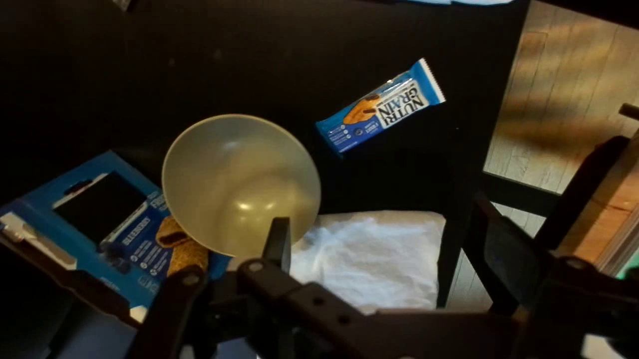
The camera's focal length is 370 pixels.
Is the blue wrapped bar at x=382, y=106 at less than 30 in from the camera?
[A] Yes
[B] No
[A]
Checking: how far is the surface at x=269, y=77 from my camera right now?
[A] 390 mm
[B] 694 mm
[A]
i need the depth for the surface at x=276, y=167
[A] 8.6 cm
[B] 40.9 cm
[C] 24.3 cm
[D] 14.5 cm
[B]
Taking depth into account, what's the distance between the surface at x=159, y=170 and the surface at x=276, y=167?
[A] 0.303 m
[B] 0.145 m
[B]
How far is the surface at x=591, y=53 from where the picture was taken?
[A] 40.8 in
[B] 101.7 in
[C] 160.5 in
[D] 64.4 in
[A]
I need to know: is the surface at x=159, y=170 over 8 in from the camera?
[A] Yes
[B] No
[A]
